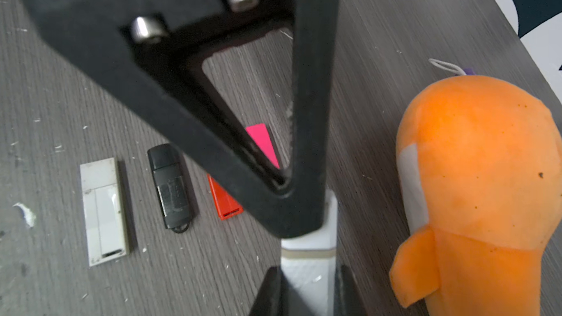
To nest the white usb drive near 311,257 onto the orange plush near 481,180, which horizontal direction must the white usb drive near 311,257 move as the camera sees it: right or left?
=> right
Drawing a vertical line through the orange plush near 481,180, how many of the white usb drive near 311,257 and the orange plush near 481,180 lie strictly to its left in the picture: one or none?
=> one
